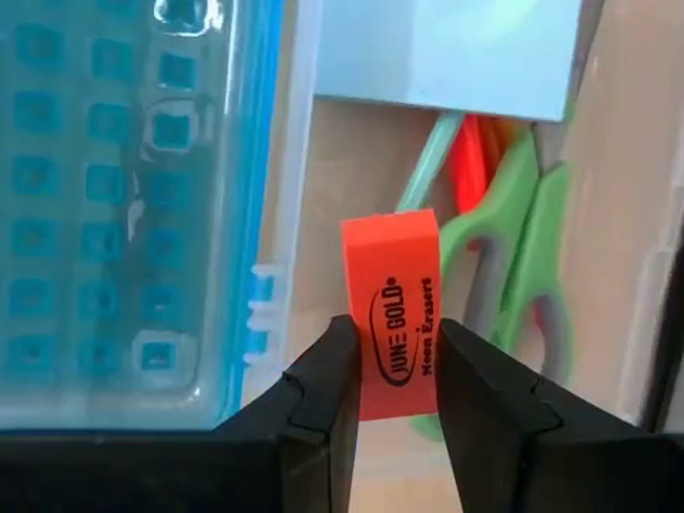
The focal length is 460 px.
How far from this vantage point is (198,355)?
154 millimetres

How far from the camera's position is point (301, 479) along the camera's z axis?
4.2 cm

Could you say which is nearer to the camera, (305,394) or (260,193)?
(305,394)

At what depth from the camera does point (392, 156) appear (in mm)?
166

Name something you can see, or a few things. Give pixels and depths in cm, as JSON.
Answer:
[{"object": "orange eraser", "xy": [394, 312], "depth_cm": 9.2}]

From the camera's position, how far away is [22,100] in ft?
0.429

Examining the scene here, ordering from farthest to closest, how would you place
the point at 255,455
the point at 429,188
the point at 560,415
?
1. the point at 429,188
2. the point at 560,415
3. the point at 255,455

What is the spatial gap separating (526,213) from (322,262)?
80mm

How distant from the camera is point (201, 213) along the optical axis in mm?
149

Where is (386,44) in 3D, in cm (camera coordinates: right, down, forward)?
(1.5, -6.8, 14.9)

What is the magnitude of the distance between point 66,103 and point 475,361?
13.0cm

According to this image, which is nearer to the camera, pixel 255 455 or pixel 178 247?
pixel 255 455

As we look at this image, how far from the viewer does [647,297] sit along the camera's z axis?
210 mm

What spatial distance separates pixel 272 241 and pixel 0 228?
0.252 feet

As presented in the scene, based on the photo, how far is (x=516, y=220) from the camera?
0.167 m

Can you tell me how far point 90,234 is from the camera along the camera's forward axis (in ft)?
0.458

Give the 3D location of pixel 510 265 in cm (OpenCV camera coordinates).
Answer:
(6.4, 0.4, 17.2)

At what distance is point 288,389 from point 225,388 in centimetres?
9.7
